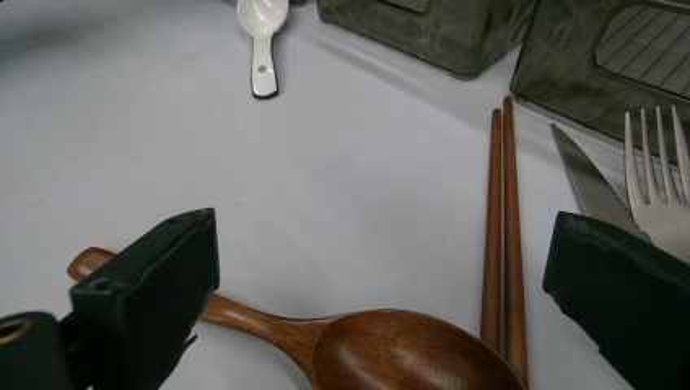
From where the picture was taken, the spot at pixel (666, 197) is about 146 mm away.
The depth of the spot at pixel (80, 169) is 206 mm.
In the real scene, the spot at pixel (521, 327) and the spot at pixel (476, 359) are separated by 24 mm, point to point.
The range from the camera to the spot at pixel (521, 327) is 121 mm.
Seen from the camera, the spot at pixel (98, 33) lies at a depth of 327 mm.
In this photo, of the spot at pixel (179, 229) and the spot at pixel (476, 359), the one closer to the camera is the spot at pixel (179, 229).
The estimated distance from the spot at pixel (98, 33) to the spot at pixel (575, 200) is 403 mm.
